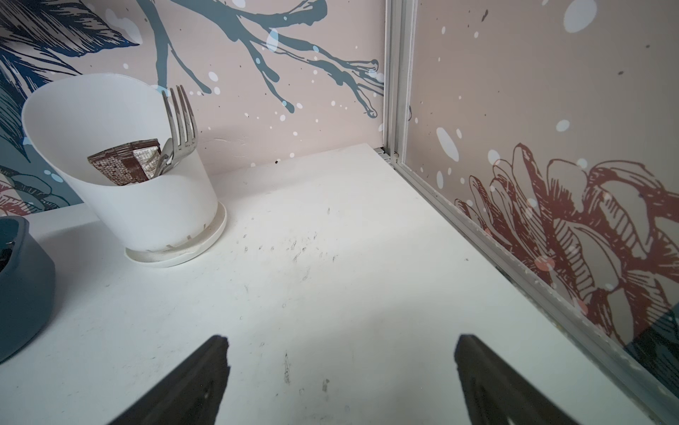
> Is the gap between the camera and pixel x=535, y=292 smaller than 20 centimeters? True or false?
False.
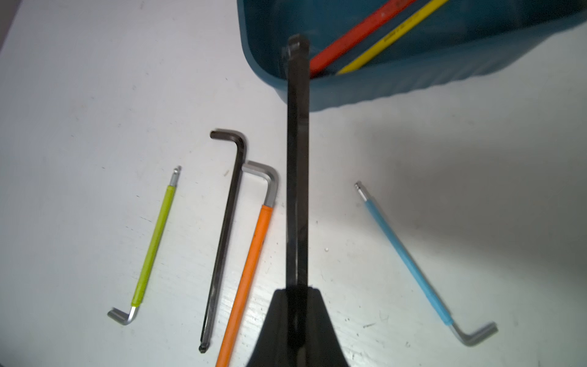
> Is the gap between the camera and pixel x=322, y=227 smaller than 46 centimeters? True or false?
True.
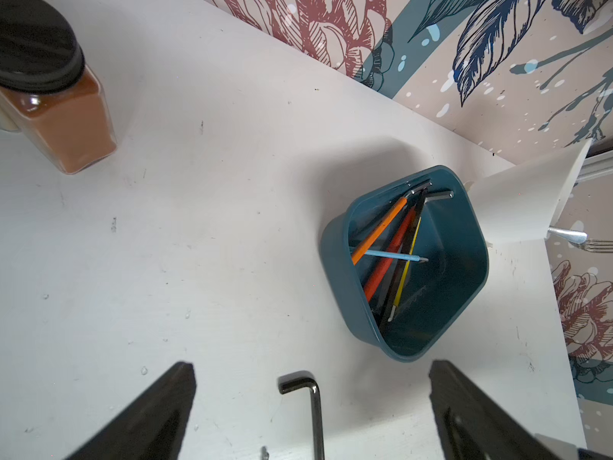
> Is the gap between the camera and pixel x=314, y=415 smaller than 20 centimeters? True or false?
False.
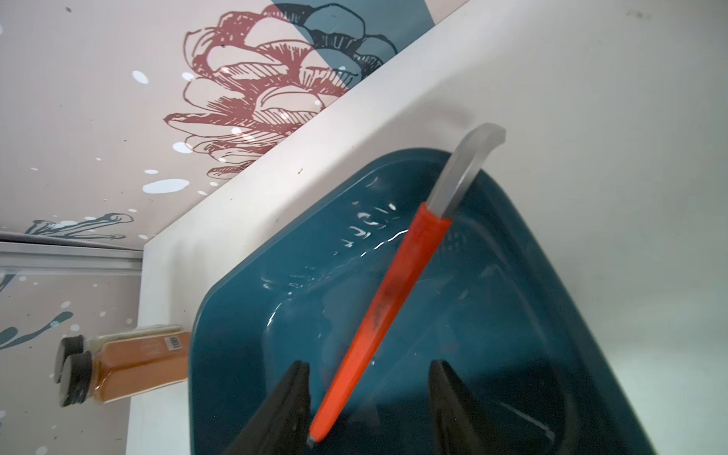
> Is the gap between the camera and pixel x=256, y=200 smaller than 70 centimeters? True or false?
True.
